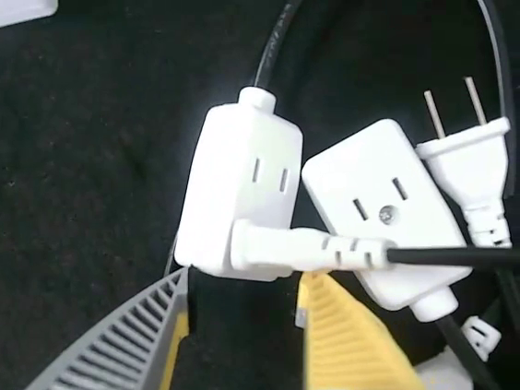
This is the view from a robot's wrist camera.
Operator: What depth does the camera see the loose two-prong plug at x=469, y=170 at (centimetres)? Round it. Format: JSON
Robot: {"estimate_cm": 13}
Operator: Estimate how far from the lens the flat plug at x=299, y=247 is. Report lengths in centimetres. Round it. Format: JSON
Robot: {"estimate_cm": 11}
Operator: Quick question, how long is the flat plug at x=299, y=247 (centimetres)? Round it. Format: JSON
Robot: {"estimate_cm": 4}
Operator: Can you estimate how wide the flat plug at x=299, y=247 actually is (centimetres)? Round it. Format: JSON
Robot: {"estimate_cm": 1}
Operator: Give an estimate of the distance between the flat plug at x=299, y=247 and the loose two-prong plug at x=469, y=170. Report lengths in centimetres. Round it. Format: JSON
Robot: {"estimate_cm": 6}
